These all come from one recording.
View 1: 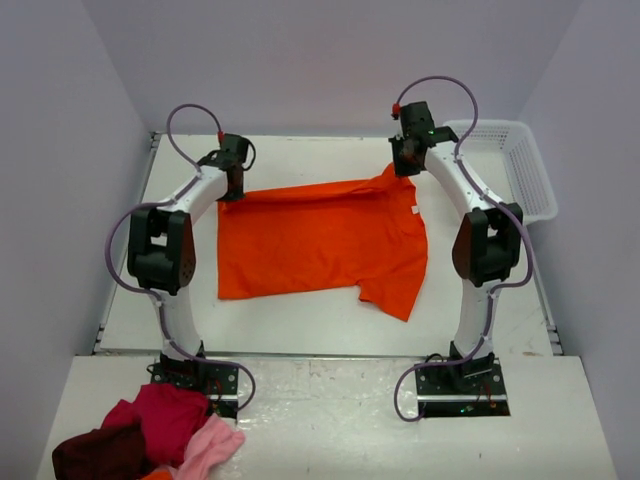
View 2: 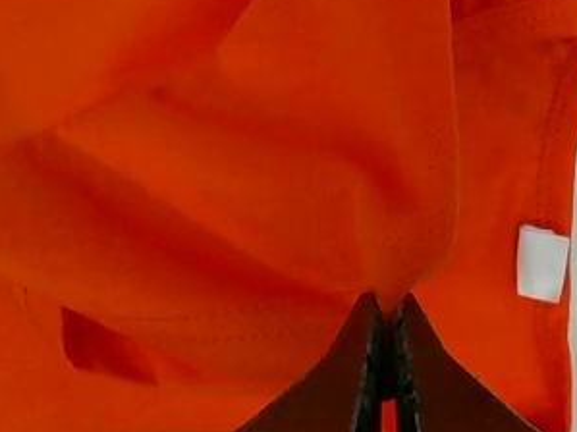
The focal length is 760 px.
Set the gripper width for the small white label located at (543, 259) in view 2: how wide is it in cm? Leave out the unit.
1.9

